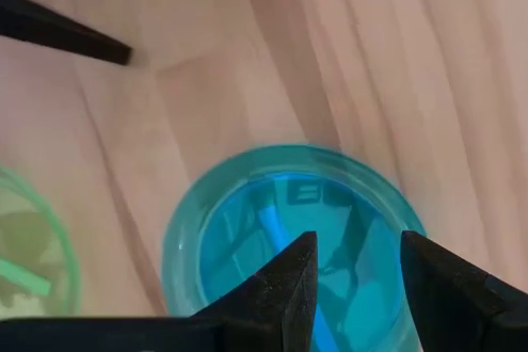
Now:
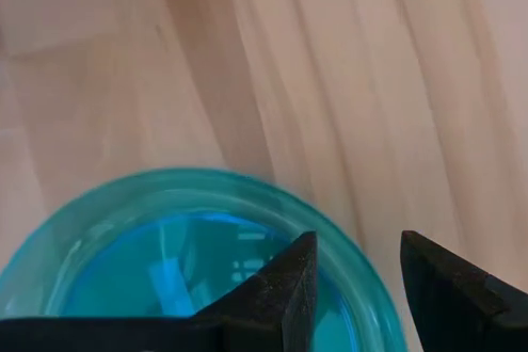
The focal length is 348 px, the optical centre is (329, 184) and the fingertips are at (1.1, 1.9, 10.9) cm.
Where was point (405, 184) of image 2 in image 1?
[432, 144]
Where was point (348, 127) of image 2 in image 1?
[390, 103]
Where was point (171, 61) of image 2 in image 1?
[262, 62]
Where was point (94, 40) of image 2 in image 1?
[209, 52]
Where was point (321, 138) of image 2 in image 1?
[371, 112]
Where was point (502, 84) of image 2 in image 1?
[507, 65]
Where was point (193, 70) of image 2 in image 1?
[278, 68]
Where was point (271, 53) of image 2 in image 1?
[333, 51]
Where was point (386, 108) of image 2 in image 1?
[417, 88]
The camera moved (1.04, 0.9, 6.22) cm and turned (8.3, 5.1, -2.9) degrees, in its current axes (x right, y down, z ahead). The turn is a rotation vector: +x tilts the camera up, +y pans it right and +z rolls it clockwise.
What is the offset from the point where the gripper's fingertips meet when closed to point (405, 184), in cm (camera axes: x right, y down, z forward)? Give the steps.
In image 1: (432, 144)
Lens distortion: small
With the camera's turn undone = (432, 144) rotated by (-8.3, -5.1, 2.9) degrees = (399, 199)
Shift in y = 199 - 184 = 15 px
Pixels from centre = 199 - 184 = 15 px
Depth = (focal length * move down - pixels from centre * move ahead) / shift = (348 * 0.9 - 15 * 6.22) / 15 = (313.2 - 93.3) / 15 = 219.9 / 15 = 14.7 cm
Right of the camera = (x - centre x) * depth / focal length = (405 - 329) * 14.7 / 348 = 3.2 cm
Down from the camera = (y - centre y) * depth / focal length = (184 - 184) * 14.7 / 348 = 0.0 cm
Offset = (right, down, depth) - fingertips = (3.2, 0.0, 14.7) - (1.1, 1.9, 10.9) = (2.1, -1.9, 3.8) cm
Between the fingers? no
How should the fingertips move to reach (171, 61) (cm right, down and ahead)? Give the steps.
In image 1: (262, 62)
Lens distortion: small
With the camera's turn undone = (262, 62) rotated by (-8.3, -5.1, 2.9) degrees = (238, 111)
Shift in x = 238 - 171 = 67 px
Pixels from centre = 238 - 329 = -91 px
Depth = (focal length * move right - pixels from centre * move ahead) / shift = (348 * 1.04 - (-91) * 6.22) / 67 = (361.92 - (-566.02)) / 67 = 927.94 / 67 = 13.8 cm
Right of the camera = (x - centre x) * depth / focal length = (171 - 329) * 13.8 / 348 = -6.3 cm
Down from the camera = (y - centre y) * depth / focal length = (61 - 184) * 13.8 / 348 = -4.9 cm
Offset = (right, down, depth) - fingertips = (-6.3, -4.9, 13.8) - (1.1, 1.9, 10.9) = (-7.4, -6.8, 2.9) cm
Between the fingers? no
